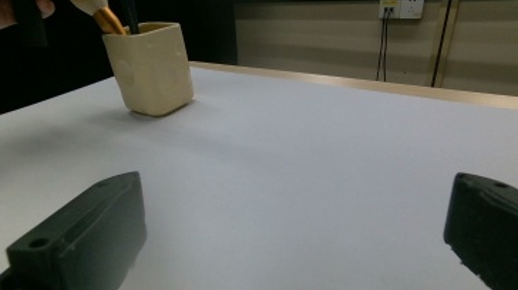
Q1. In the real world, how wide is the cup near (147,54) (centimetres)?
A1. approximately 9.5 cm

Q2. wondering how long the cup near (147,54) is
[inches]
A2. approximately 5.3 in

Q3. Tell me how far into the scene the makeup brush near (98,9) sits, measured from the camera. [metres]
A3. approximately 0.374 m

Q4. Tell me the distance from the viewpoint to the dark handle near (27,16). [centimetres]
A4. approximately 33.1 cm

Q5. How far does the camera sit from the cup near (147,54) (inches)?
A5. approximately 14.8 in

